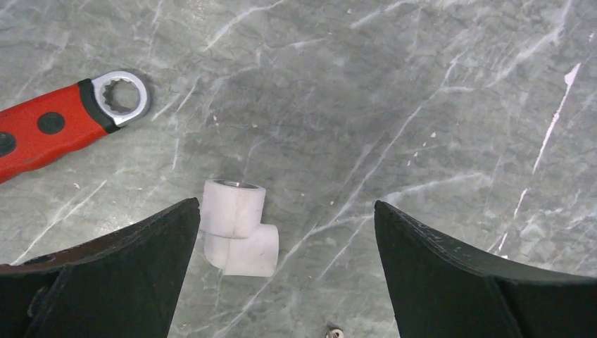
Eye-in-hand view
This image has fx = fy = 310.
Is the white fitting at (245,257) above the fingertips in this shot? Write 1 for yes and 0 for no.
0
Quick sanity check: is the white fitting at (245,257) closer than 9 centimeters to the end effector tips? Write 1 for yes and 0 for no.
1
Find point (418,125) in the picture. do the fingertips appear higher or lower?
lower
